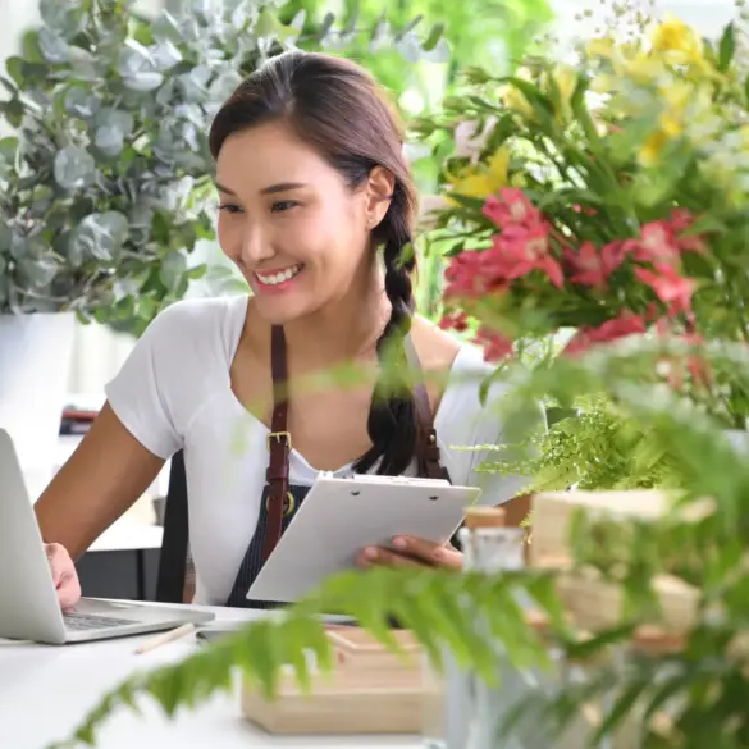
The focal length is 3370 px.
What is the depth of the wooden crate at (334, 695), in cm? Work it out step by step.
Edge pixels: (241, 680), (441, 680)
Real span: about 13.9 cm
Span in the image = 441 - 241 = 200 px
Distance from the camera = focal length * real span / span in the image = 3370 * 13.9 / 200 = 234.2 cm
